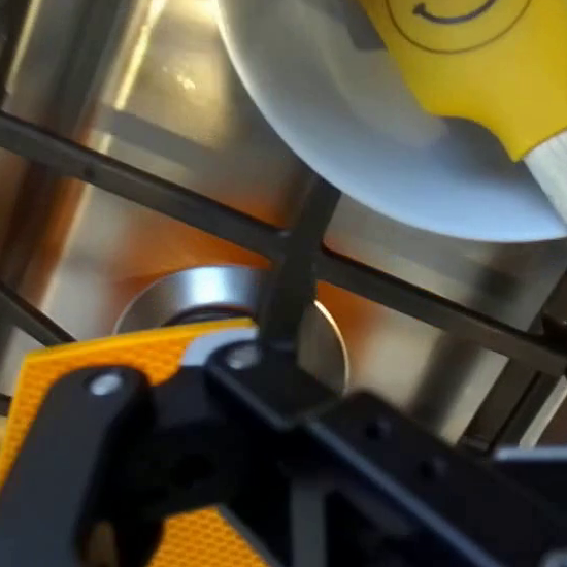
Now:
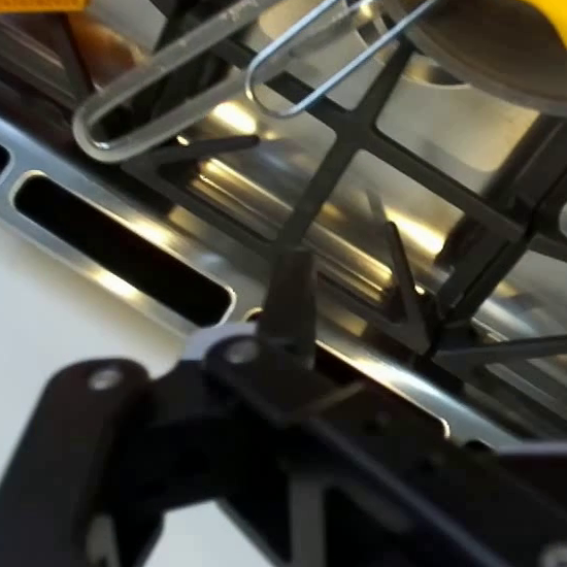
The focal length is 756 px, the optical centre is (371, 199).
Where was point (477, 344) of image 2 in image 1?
out of view
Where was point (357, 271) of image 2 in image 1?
out of view
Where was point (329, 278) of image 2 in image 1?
out of view
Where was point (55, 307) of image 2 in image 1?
out of view
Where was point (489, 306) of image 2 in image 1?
out of view
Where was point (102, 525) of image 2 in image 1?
on the gripper
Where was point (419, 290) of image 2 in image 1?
out of view
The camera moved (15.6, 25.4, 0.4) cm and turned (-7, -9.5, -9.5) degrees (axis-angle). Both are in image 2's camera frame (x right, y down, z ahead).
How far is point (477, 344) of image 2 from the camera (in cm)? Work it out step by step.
Match in image 1: out of view, so can't triangulate
Depth by eye ~ 44.6 cm
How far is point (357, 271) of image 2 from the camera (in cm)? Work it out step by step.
Match in image 1: out of view, so can't triangulate
Depth by eye ~ 46.7 cm
